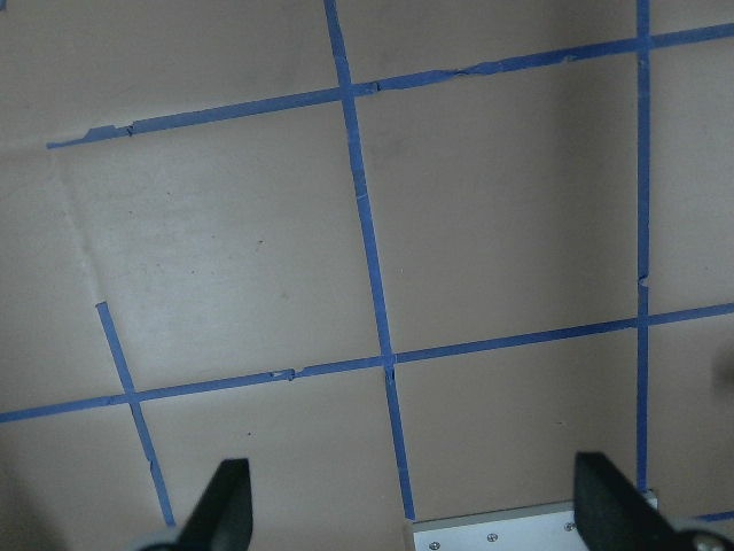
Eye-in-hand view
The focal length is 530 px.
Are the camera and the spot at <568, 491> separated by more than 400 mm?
Yes.
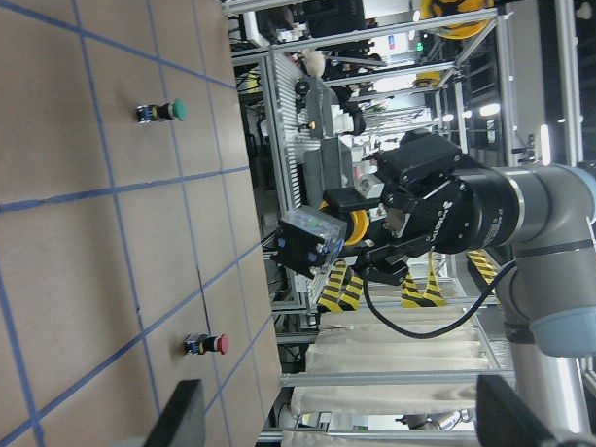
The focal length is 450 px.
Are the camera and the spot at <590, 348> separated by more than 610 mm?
No.
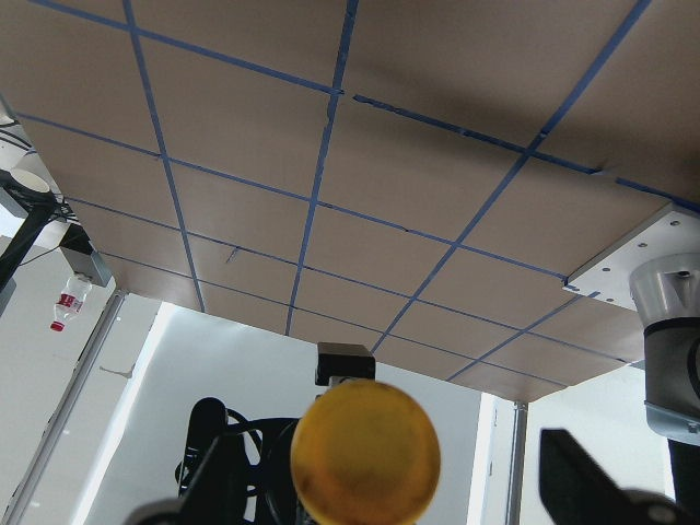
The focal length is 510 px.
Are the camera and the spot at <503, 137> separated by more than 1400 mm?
No.
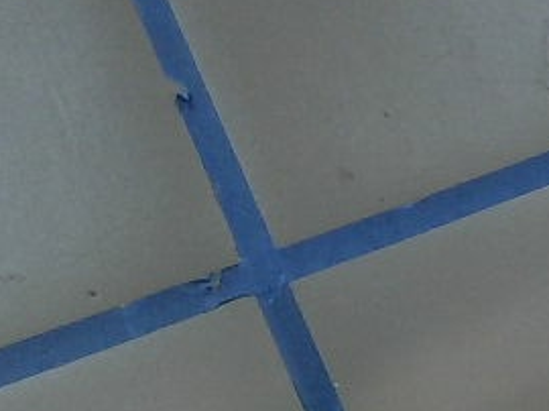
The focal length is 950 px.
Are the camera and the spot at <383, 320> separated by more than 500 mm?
No.
